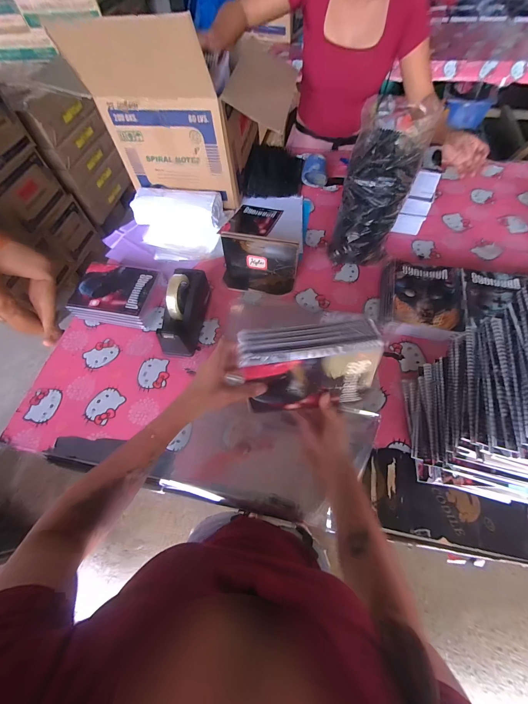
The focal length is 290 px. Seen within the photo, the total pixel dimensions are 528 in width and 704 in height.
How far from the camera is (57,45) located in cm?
65.2

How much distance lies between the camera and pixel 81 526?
35.3 cm

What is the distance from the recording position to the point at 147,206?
0.917 metres

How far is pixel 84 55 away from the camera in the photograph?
671 millimetres

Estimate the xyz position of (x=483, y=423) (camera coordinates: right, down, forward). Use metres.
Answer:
(0.299, 0.098, 0.389)

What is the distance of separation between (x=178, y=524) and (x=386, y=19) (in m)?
1.996

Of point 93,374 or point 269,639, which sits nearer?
point 269,639

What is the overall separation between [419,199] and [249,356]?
73.9 centimetres

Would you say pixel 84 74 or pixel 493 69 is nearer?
pixel 84 74

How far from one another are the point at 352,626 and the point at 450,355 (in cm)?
45.4

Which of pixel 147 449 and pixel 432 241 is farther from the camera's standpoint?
pixel 432 241

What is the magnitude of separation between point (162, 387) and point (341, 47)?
1171 millimetres

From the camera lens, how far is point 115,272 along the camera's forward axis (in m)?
0.778

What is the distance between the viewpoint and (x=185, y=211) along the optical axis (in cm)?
97.0

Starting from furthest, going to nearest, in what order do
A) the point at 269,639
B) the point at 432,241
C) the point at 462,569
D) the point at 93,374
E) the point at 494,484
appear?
the point at 462,569
the point at 432,241
the point at 93,374
the point at 494,484
the point at 269,639

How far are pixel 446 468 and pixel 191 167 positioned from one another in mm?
1002

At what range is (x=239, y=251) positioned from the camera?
758 millimetres

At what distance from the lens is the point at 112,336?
74.6cm

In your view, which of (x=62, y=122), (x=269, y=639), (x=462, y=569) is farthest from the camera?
(x=62, y=122)

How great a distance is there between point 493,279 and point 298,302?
0.482m

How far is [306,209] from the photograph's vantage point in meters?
0.949

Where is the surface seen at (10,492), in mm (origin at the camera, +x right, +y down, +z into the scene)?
(-1272, 705, 1433)

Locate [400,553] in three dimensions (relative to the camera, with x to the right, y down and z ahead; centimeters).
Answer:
(59.0, 86.9, 123.3)
